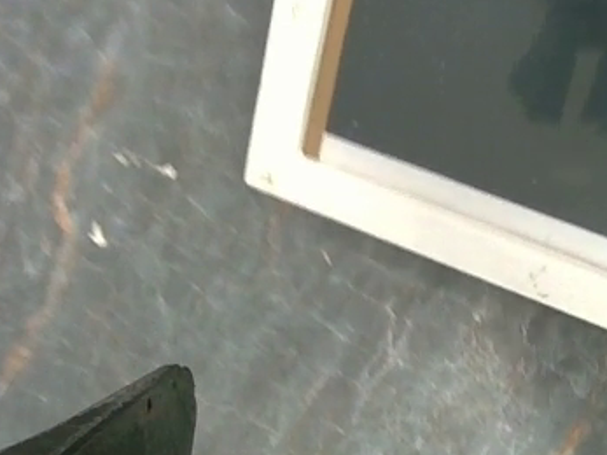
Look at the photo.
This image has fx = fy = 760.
I want to know how far the point at (469, 72) is from the camera. I need it in centimeters. Return JSON. Answer: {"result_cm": 28.2}
Range to the point at (331, 111) (centimeters)? Return JSON. Answer: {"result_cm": 30.8}
How far is the point at (569, 436) from where the picture was taken (centimeters)? Return JSON. Answer: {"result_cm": 30.5}
Can you estimate how far the point at (331, 111) is from the point at (107, 27) (centimeters)? Return JSON. Answer: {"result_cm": 12.8}
Could you tell me how far apart the point at (109, 84) and the point at (474, 100) really are (centimeters)? Return JSON. Answer: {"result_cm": 17.8}
Pick the nearer of the point at (107, 27) and the point at (474, 100). Return JSON. Answer: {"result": "point at (474, 100)"}
What is the distance between the camera and the point at (109, 84) (centimeters)? Return JSON. Answer: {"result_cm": 37.3}
Say the depth of the point at (446, 203). I need it in centimeters. Return JSON. Answer: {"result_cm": 30.1}
